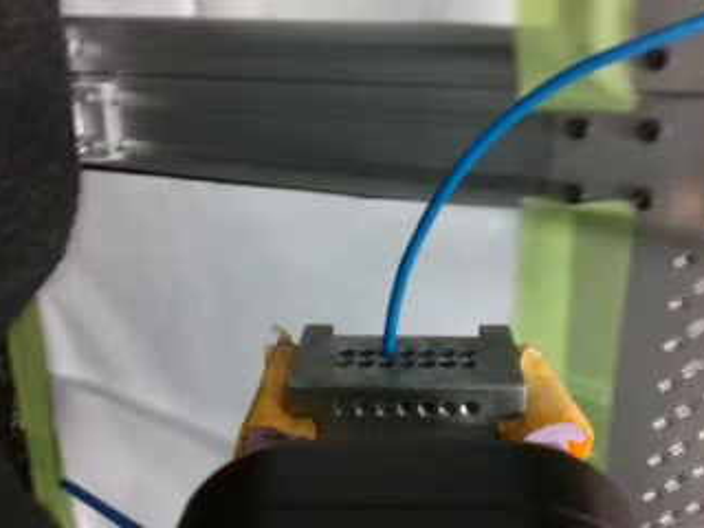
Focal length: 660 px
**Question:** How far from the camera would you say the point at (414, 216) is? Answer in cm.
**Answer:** 34.3cm

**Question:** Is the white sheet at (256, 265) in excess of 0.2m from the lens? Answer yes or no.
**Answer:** Yes

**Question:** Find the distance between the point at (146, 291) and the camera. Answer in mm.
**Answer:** 465mm

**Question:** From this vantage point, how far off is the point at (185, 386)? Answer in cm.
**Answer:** 47.3cm

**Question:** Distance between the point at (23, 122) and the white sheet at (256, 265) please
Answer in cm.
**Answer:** 16.5cm

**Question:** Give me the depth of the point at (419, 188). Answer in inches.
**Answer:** 13.4in

